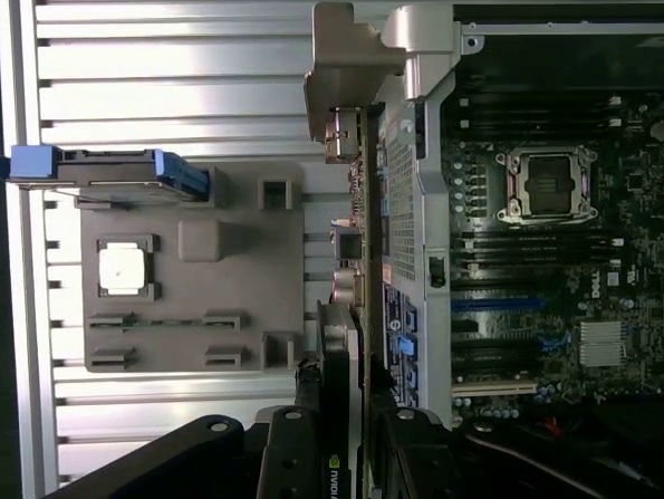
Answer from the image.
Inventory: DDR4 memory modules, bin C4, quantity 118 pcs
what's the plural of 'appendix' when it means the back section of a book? Appendices (or appendixes)
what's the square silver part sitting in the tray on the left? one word CPU
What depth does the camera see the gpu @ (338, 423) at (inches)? 5.2
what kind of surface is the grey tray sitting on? Ridged, shiny metal
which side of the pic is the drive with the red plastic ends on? Left, but the ends are blue
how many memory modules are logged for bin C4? 118 pcs
